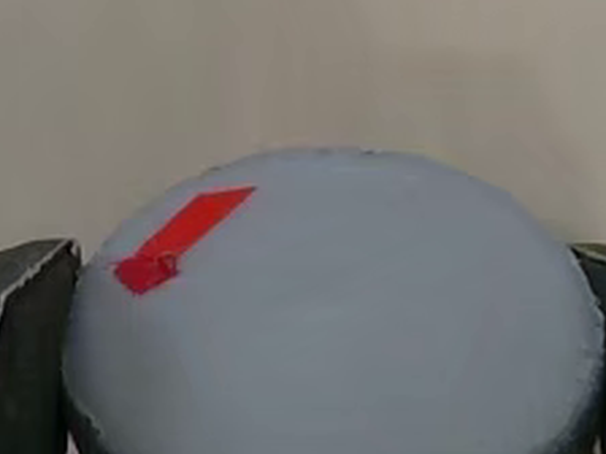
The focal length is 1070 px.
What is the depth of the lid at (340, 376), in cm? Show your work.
Actual span: about 4.3 cm
Opposite edges: (66, 376), (601, 376)
Apparent span = 601 - 66 = 535 px
Depth = focal length * actual span / apparent span = 1070 * 4.3 / 535 = 8.6 cm
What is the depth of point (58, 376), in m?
0.088
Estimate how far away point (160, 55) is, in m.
0.134
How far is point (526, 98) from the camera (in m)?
0.127
